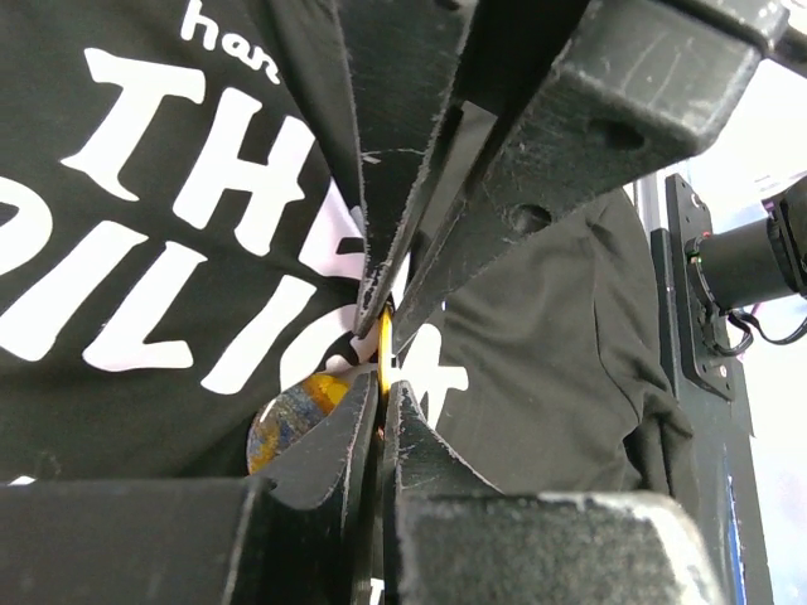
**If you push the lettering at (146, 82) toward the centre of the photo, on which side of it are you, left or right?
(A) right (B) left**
(B)

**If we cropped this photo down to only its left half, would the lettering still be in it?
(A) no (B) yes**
(B)

